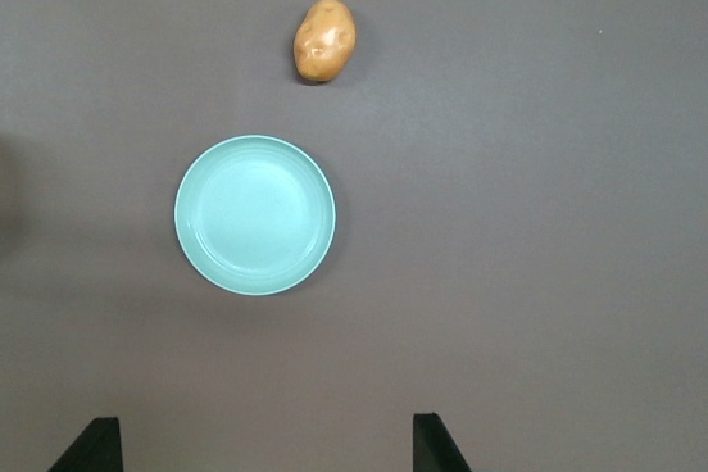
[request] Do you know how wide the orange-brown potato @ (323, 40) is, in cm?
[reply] 6.8 centimeters
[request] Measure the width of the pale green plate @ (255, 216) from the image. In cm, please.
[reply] 19.7 centimeters
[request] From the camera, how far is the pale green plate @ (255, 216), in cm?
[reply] 62.2 centimeters
